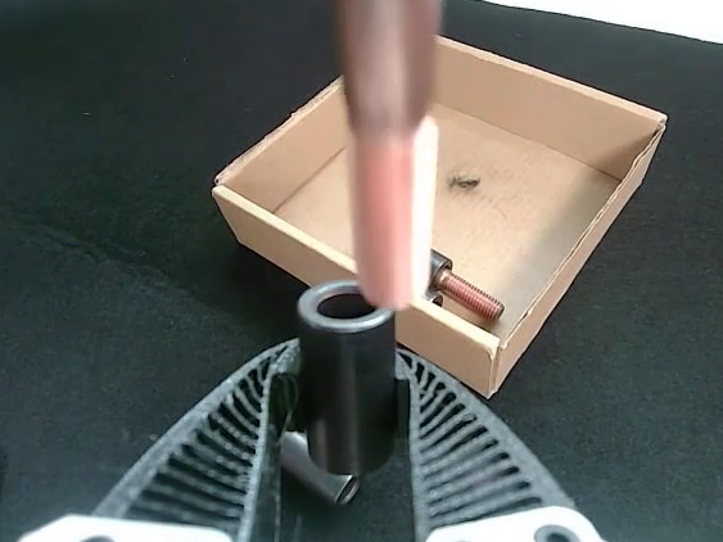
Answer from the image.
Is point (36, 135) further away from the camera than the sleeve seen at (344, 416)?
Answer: Yes.
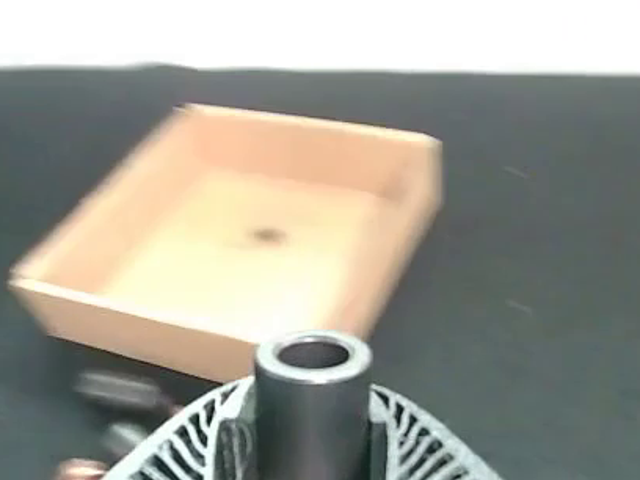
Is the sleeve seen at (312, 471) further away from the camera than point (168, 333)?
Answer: No.
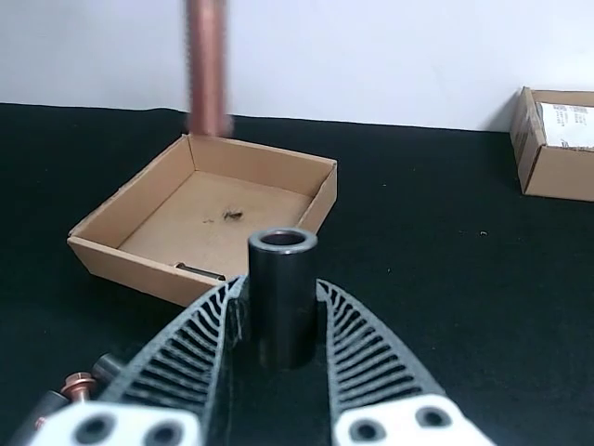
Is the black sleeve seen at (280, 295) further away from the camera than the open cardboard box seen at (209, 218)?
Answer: No.
